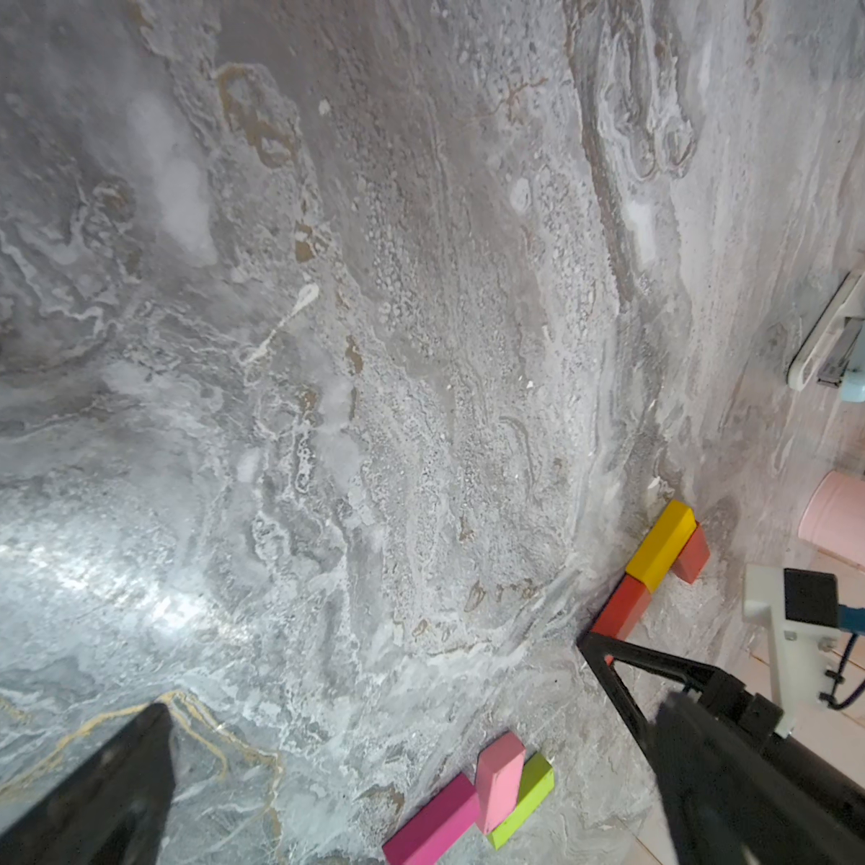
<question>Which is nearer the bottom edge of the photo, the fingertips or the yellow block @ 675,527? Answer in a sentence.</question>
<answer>The fingertips are nearer the bottom of the photo than the yellow block @ 675,527.</answer>
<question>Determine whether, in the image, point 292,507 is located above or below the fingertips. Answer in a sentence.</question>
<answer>In the image, point 292,507 is above the fingertips.</answer>
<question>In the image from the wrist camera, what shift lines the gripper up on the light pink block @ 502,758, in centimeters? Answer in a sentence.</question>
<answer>The alignment correction needed for the light pink block @ 502,758 in the gripper's own frame is 5.4 centimeters to the right and 20.8 centimeters down.</answer>
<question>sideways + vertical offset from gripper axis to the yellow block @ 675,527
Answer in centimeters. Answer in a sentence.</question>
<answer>To center the yellow block @ 675,527 on the tool axis, the gripper moves 17.6 centimeters to the right and 10.8 centimeters down.</answer>
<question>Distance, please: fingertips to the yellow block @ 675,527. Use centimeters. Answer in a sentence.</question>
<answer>Right now, the yellow block @ 675,527 is 29.2 centimeters from the gripper tips.</answer>
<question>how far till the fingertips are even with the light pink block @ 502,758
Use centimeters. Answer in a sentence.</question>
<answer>Measured along the approach axis, the fingertips are short of the light pink block @ 502,758 by 12.1 centimeters.</answer>
